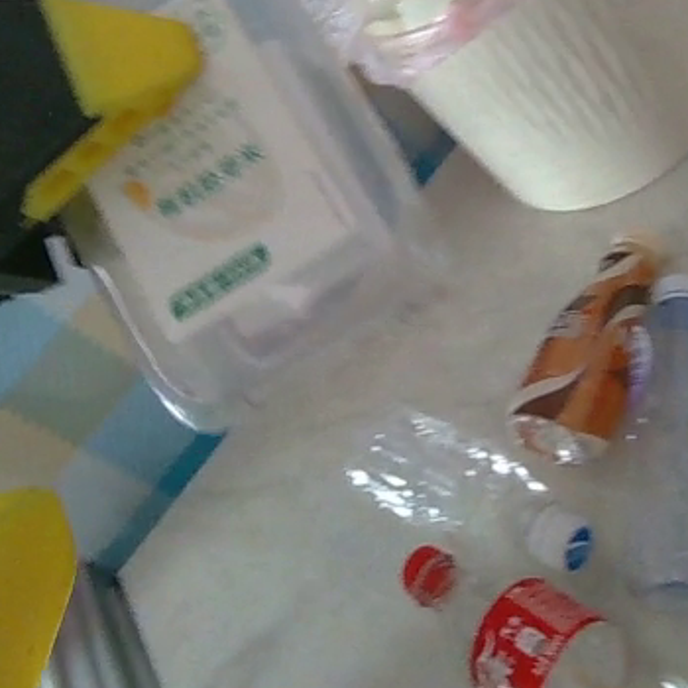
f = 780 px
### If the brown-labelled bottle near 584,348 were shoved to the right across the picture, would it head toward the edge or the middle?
The edge

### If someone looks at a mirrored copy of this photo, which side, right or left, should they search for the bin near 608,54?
Left

